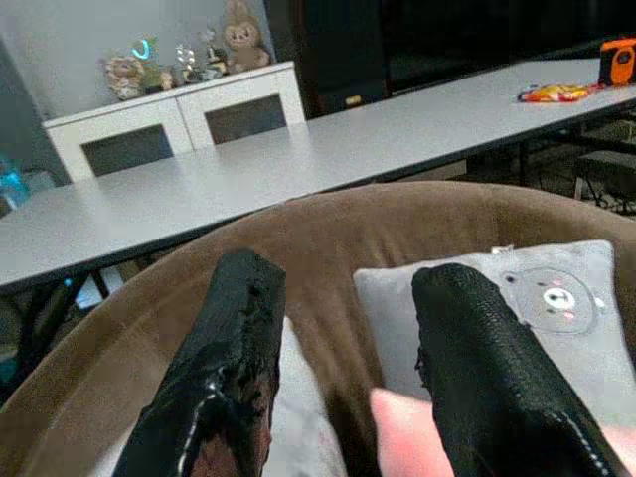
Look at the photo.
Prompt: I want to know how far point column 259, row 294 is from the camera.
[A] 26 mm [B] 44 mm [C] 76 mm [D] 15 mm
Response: C

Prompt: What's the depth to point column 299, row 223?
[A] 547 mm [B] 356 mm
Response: A

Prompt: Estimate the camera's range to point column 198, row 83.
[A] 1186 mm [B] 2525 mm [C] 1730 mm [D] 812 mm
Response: A

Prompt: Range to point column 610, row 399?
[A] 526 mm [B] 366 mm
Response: B

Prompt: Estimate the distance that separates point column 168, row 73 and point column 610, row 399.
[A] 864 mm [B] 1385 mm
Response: B

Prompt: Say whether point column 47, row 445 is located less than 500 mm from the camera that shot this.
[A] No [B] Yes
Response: B

